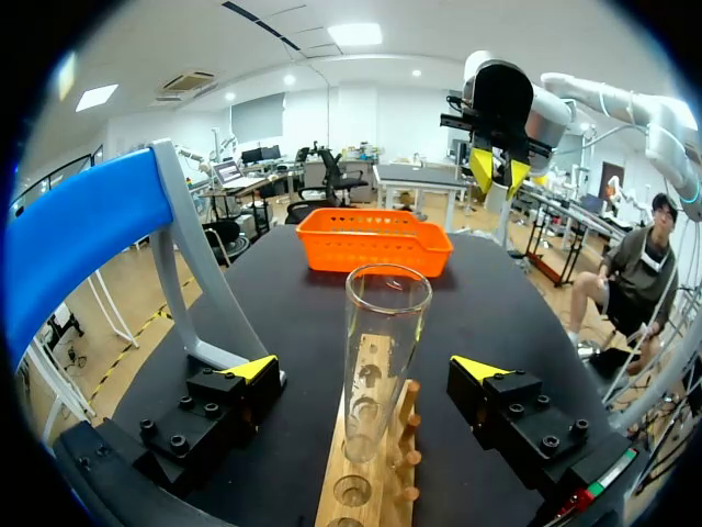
Is the surface at (x=238, y=191) nearer than 3200 mm to the camera or not? Yes or no?

yes

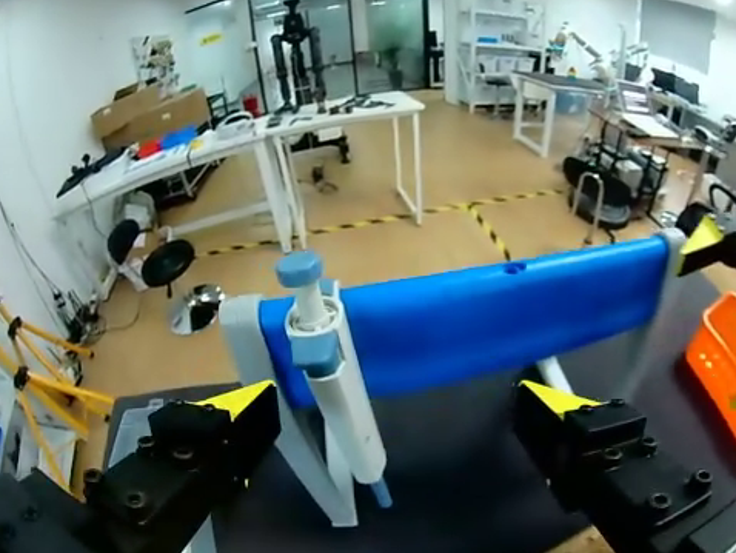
Is the surface at (x=273, y=487) nearer than 700 mm to the camera or not? Yes or no?

yes

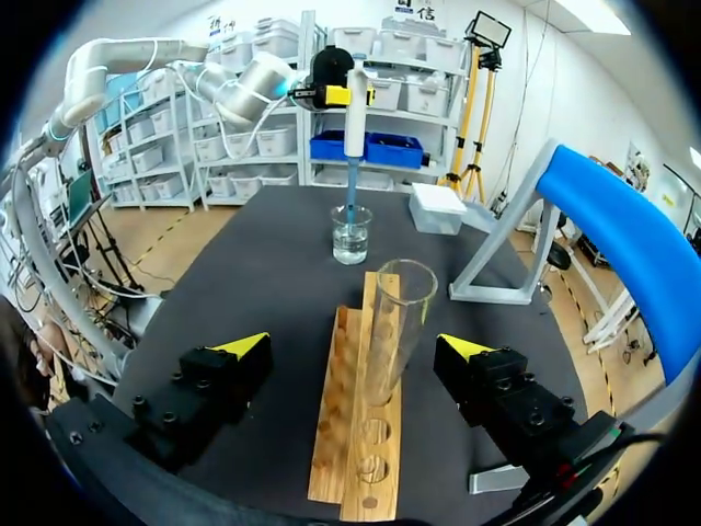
Is the surface at (x=397, y=249) nearer than 900 mm to the camera or not? Yes or no?

yes

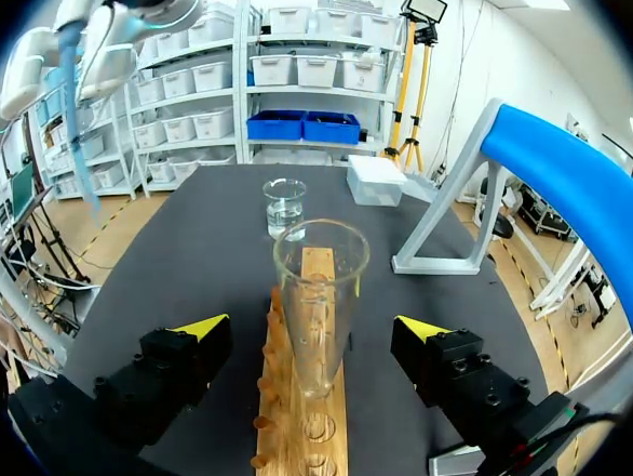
Is the rack near (x=299, y=430) nearer than 80 mm to the camera or not? Yes or no?

no

